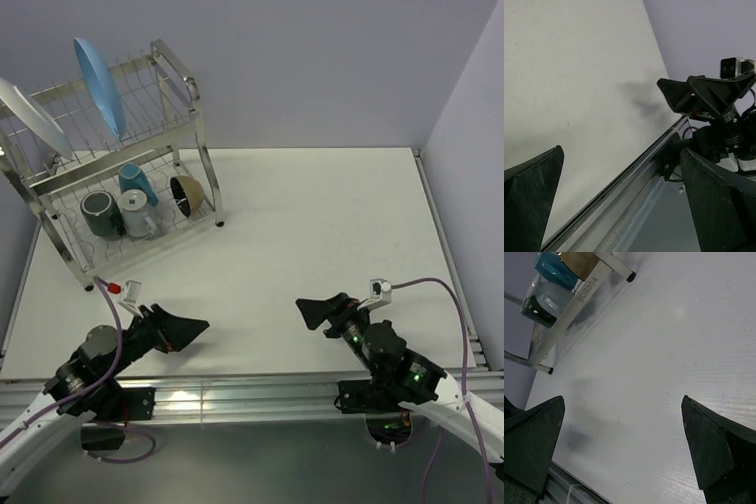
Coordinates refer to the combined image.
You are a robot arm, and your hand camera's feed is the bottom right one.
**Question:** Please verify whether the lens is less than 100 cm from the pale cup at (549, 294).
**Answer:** Yep

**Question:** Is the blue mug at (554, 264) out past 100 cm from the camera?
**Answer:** Nope

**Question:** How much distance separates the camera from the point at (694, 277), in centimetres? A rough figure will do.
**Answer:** Approximately 30 cm

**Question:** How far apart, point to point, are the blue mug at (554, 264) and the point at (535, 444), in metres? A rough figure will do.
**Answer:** Approximately 0.54 m

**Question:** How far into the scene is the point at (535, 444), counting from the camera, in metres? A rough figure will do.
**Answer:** Approximately 0.11 m

